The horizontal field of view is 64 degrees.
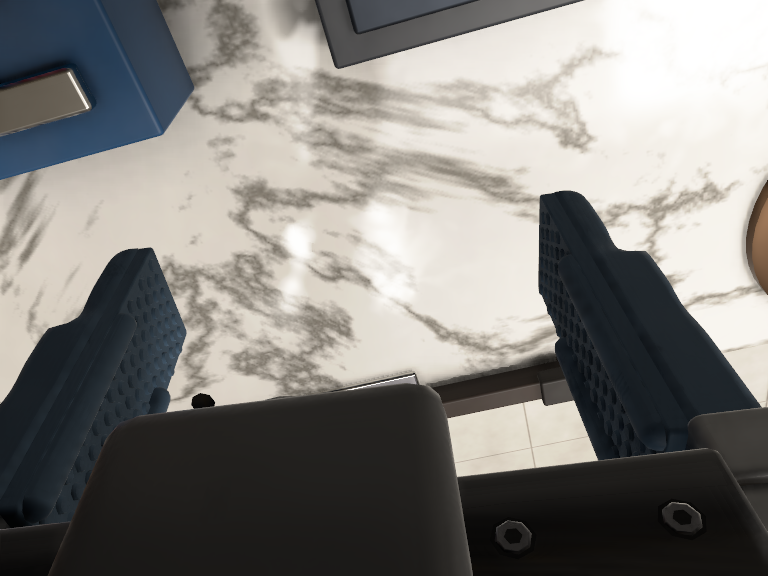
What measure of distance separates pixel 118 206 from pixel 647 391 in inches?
11.89

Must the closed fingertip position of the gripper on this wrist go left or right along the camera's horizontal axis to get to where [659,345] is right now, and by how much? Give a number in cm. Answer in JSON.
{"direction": "right", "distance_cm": 5.2}

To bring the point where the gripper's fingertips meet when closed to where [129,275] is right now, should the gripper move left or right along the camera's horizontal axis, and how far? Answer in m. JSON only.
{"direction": "left", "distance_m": 0.050}

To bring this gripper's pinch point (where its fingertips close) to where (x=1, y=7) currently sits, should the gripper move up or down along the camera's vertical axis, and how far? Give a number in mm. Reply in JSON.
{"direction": "up", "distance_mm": 93}

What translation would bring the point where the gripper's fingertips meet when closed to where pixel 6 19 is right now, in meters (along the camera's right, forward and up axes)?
(-0.126, 0.061, 0.090)

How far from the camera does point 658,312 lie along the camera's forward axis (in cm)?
10.7

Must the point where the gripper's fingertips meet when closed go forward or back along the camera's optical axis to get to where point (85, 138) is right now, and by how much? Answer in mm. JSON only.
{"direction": "forward", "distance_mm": 87}

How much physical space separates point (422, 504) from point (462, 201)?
0.30 meters

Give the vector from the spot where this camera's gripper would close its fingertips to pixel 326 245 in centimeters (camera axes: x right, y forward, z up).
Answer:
(-2.4, 18.9, 1.9)

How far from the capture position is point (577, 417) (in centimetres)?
157.0

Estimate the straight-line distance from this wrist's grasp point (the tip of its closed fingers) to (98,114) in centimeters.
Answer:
14.5

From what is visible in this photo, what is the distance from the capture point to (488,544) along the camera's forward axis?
6.6 cm

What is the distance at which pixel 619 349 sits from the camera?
4.01 inches

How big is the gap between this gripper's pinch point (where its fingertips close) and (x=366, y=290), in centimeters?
20.7

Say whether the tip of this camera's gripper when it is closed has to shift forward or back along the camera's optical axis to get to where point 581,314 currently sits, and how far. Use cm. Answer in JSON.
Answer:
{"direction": "back", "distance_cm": 4.4}

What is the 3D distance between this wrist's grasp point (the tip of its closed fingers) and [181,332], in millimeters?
48

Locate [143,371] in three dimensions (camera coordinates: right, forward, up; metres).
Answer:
(-0.053, 0.137, -0.018)

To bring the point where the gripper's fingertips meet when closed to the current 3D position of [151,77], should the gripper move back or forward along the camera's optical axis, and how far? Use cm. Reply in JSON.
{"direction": "forward", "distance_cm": 8.8}

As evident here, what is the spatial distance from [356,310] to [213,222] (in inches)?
3.86

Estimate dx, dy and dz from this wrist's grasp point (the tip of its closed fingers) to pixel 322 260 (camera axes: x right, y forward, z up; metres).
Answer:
(-0.027, 0.194, 0.010)
